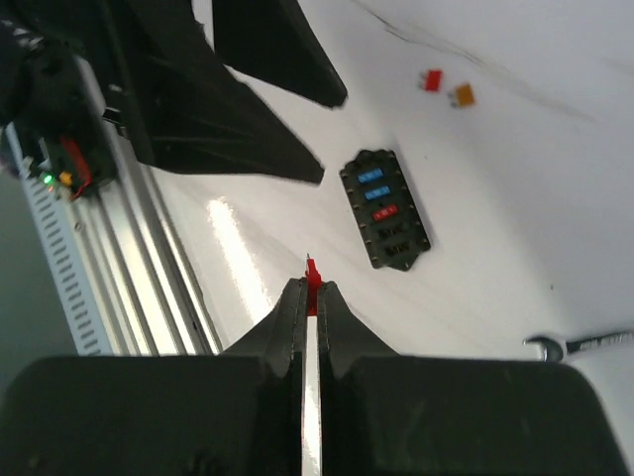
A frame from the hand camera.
> Estimate the camera's range to the surface at (588, 136). Tell me briefly.
I'd estimate 31.1 centimetres.
> What's the z-distance of the surface at (388, 173) from the camera? Tell me briefly.
It's 32.1 centimetres away.
> What is the true 3D distance from the surface at (388, 173) to the surface at (588, 136)? Tell me briefly.
I get 16.3 centimetres.
> As seen in the photo, which lies farther from the camera: the surface at (250, 216) or the surface at (278, 461)? Tell me briefly.
It would be the surface at (250, 216).
> Checking: how far is the surface at (275, 247) from my camera right now? Tell me briefly.
It's about 36.9 centimetres away.
